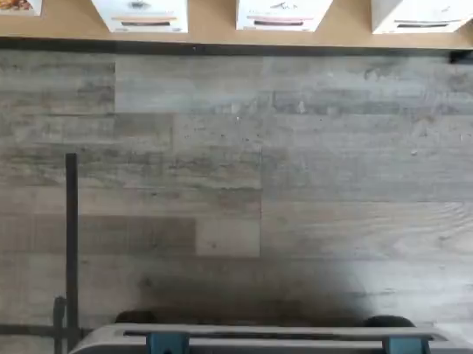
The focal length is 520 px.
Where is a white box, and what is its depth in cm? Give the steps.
Position in the image: (129, 8)
Opposite edges: (96, 8), (186, 8)
Span in pixels = 186 - 96 = 90 px
Actual span ≈ 12.0 cm
Depth = focal length × actual span / span in pixels = 520 × 12.0 / 90 = 69.3 cm
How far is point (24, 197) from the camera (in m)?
0.888
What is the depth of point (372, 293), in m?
0.869
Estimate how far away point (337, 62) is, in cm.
87.5
